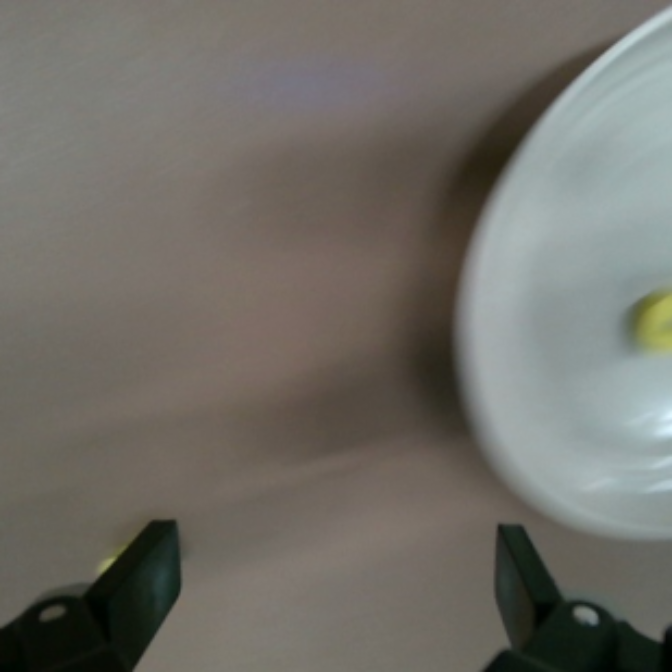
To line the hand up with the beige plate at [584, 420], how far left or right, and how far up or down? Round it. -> 9 cm right, 2 cm up.
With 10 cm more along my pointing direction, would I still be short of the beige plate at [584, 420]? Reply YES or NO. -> NO.
